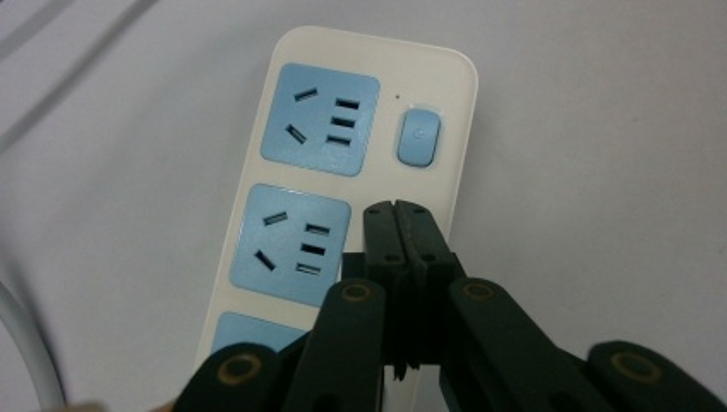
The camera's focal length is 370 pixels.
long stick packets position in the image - Long stick packets not found
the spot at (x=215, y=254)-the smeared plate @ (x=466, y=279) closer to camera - Not in this picture
